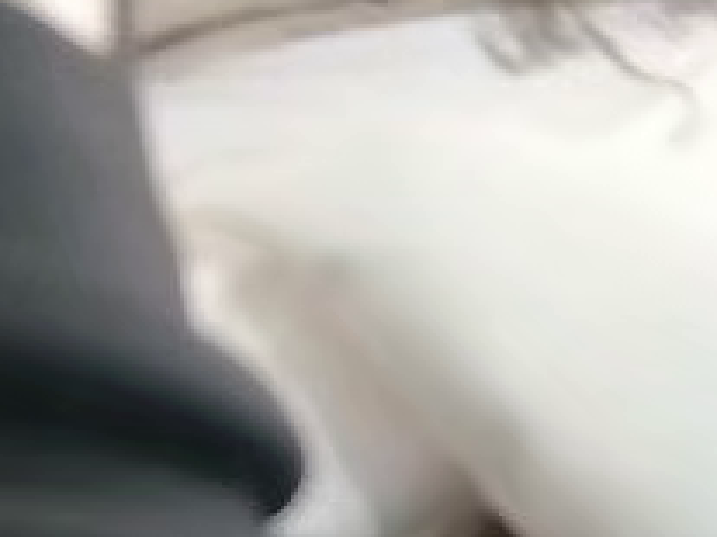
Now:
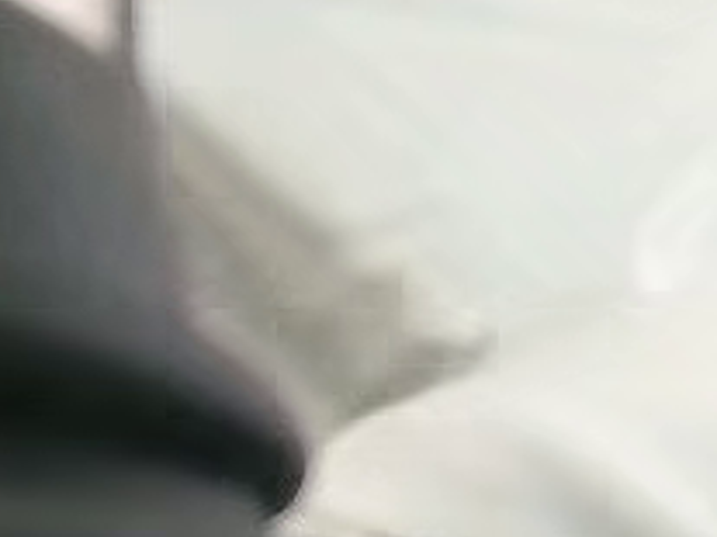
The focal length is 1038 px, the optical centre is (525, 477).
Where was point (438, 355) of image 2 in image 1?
out of view
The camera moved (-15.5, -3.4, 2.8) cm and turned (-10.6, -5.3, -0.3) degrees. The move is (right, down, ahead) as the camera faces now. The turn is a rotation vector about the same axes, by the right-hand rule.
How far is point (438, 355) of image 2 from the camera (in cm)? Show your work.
Same point in image 1: out of view, so can't triangulate
Depth ≈ 40.4 cm
